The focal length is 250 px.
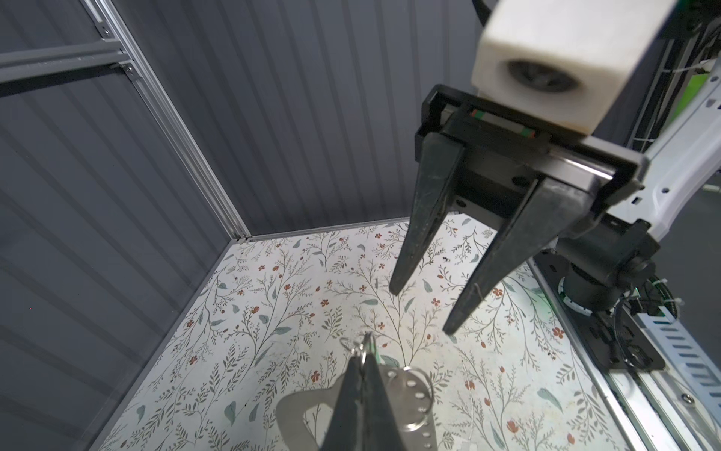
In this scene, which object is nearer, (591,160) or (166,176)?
(591,160)

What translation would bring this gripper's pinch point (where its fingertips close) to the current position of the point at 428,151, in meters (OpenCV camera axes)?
(0.035, -0.086, 0.035)

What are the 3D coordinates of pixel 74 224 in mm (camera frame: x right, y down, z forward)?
(-475, -1, 418)

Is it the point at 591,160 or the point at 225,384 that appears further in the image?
the point at 225,384

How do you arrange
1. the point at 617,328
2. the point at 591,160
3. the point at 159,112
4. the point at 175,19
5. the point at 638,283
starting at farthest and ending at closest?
the point at 159,112 > the point at 175,19 > the point at 617,328 > the point at 638,283 > the point at 591,160

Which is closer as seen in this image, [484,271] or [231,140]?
[484,271]

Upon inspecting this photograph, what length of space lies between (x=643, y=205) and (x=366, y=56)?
463 millimetres

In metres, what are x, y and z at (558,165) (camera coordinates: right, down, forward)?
(0.086, -0.025, 0.110)

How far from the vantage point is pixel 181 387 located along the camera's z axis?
430 millimetres

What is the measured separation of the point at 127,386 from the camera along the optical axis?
467 mm

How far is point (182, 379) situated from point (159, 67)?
0.58 m

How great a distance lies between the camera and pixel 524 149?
0.12 metres

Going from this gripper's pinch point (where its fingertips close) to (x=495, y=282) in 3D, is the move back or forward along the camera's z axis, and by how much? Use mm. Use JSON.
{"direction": "forward", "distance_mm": 19}

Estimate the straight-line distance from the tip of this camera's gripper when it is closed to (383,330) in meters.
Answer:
0.35

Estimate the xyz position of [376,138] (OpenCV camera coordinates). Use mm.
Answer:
(35, -186, 581)

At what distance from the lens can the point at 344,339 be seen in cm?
43.0

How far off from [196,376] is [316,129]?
1.665 feet

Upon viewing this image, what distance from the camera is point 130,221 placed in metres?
0.50

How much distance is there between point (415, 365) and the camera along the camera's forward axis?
1.226ft

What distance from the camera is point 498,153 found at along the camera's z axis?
118 mm

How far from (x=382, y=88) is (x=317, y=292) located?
413 mm

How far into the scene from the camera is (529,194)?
4.45 inches

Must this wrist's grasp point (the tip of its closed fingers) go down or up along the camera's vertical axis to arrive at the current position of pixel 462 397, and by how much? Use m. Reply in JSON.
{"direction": "down", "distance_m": 0.160}

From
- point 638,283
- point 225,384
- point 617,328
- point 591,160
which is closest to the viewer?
point 591,160

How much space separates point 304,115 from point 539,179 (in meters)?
0.54

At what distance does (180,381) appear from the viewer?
0.44 m

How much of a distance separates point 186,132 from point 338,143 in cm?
37.1
